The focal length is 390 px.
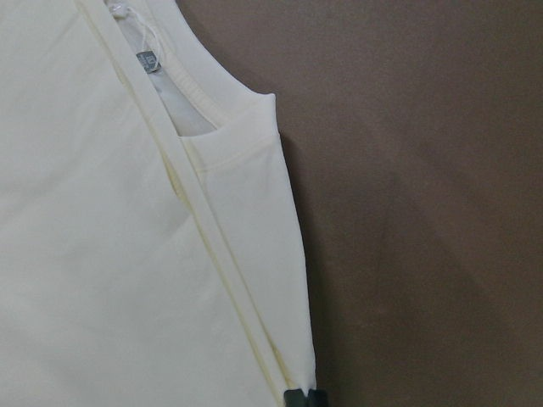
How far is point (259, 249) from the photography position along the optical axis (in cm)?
20.7

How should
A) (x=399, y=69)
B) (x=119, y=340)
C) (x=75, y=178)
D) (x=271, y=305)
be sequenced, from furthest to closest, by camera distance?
(x=75, y=178) → (x=119, y=340) → (x=399, y=69) → (x=271, y=305)

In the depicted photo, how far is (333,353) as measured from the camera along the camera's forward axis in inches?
8.26

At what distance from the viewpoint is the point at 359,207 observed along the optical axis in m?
0.21

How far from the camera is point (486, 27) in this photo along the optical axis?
0.670ft

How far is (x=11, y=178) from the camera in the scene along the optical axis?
10.88 inches

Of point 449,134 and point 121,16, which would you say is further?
point 121,16

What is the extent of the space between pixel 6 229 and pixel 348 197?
238 mm

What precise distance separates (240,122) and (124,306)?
134 mm

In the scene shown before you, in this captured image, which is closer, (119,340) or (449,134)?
(449,134)

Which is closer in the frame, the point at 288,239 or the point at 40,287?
the point at 288,239

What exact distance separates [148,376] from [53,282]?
0.09m

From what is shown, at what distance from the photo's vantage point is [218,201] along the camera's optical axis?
0.23m

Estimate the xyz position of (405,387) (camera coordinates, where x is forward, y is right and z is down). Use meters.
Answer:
(0.199, 0.067, 0.094)

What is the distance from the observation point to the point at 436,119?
20.5 cm

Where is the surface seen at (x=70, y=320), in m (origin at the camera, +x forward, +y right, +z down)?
(0.254, -0.131, 0.077)

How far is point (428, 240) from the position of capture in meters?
0.20

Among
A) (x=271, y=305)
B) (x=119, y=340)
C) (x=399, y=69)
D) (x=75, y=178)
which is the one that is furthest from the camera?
(x=75, y=178)

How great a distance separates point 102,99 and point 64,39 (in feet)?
0.19

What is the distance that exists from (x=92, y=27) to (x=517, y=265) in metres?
0.29

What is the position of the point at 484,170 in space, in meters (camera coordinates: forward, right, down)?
(0.198, 0.107, -0.016)

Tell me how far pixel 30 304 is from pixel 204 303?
131 millimetres

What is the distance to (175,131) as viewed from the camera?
0.796 ft
